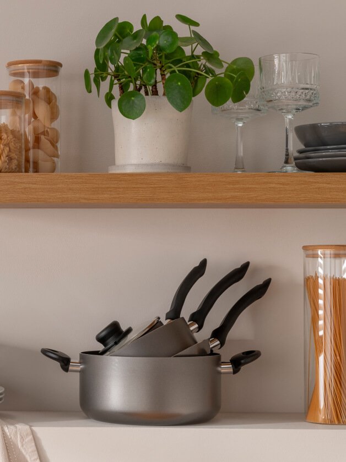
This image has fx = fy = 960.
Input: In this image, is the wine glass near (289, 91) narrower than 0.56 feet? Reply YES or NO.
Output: YES
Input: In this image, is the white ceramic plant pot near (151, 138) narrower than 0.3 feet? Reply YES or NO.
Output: NO
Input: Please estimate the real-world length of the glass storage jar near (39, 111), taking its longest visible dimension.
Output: Around 0.6 feet
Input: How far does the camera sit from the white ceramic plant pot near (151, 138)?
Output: Around 4.9 feet
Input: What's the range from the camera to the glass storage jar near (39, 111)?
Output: Around 5.0 feet
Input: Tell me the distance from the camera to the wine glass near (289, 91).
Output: Around 4.9 feet
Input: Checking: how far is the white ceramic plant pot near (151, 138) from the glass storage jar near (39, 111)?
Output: Around 0.6 feet
